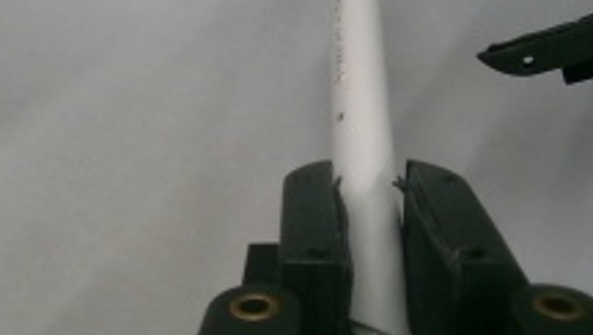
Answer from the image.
the depth at the stick @ (358,56)?
Answer: around 4.5 in
Find the depth of the spot at (163,286).
Answer: around 6.3 in
Which is at less depth: the spot at (396,325) or the spot at (185,314)?
Answer: the spot at (396,325)
Relative to the camera, is the spot at (15,322) farther off than the spot at (113,116)?
Answer: no
The spot at (50,317) — depth?
Answer: around 6.0 in
quick q: the spot at (135,37) under 15 in from the cam?
Answer: yes
